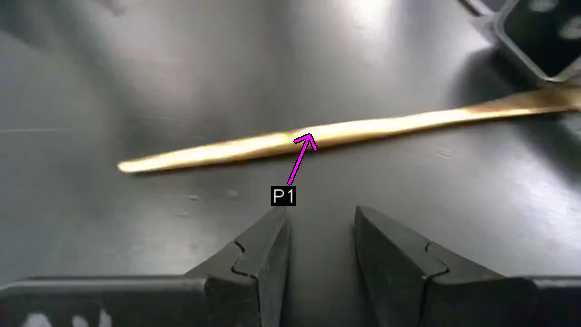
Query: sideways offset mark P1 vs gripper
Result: Best guess: 0.4 centimetres to the left.
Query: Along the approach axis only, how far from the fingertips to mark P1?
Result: Looks like 2.0 centimetres.
